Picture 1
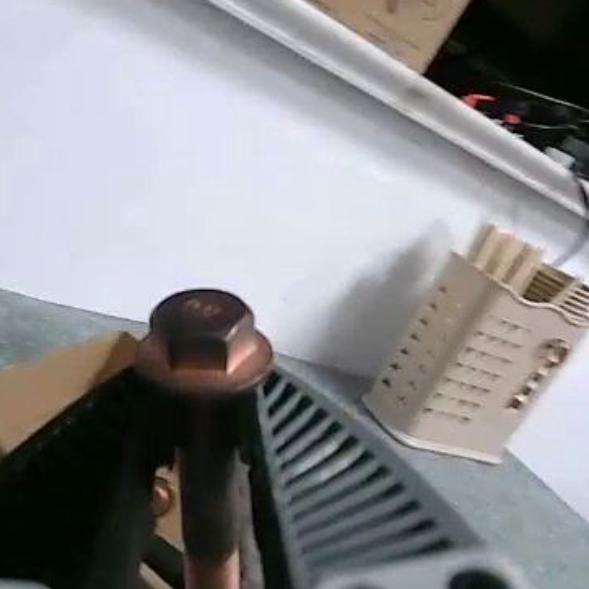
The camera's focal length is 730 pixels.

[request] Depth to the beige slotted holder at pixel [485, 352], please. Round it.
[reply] ~61 cm
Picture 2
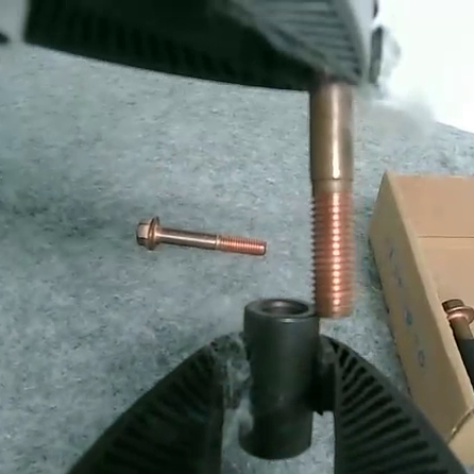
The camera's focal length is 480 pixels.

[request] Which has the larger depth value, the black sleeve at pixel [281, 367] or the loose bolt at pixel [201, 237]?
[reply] The loose bolt
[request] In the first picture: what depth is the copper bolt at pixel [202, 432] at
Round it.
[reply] ~11 cm
